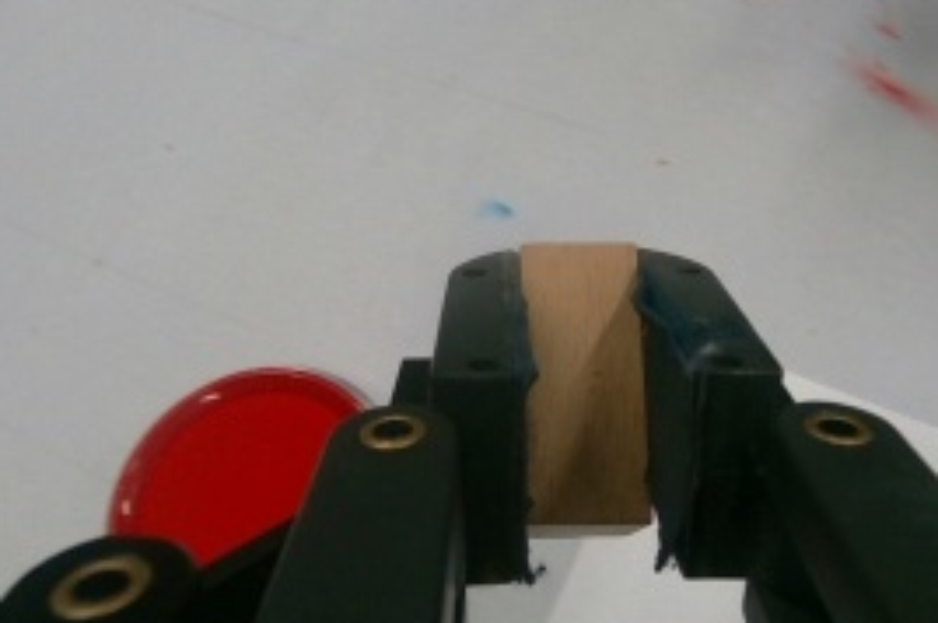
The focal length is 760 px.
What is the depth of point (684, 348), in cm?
8.7
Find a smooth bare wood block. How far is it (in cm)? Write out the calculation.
Location: (586, 376)
Edge pixels: (579, 241), (590, 535)
Size in pixels = sqrt((590 - 579)**2 + (535 - 241)**2) = 294 px
Physical size ~ 4.0 cm
Distance = focal length * physical size / size in pixels = 760 * 4.0 / 294 = 10.3 cm
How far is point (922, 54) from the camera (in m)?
0.281
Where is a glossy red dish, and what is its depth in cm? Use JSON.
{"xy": [225, 460], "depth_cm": 20.8}
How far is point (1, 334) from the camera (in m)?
0.247
